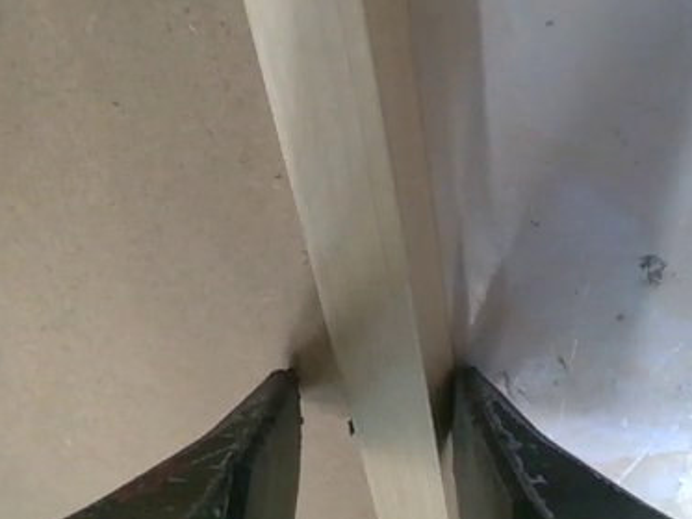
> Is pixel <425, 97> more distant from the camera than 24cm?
No
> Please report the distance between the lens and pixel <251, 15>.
10.0cm
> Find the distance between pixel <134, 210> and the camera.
13.7cm
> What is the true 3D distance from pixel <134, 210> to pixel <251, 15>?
4.9cm
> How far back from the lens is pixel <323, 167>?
11.0cm
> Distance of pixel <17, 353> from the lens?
18.1cm
